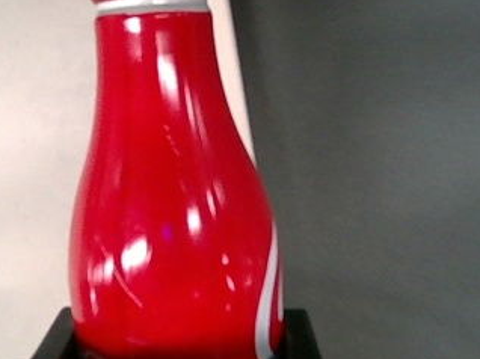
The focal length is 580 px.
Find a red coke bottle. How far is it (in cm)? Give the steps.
Position in the image: (169, 213)
Edge pixels: (74, 208), (268, 204)
Apparent size = √((268 − 74)² + (208 − 204)²) = 194 px
Actual size ≈ 4.3 cm
Distance = focal length × actual size / apparent size = 580 × 4.3 / 194 = 12.9 cm
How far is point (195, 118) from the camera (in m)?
0.123
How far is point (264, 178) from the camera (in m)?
0.224
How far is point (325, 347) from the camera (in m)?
0.232
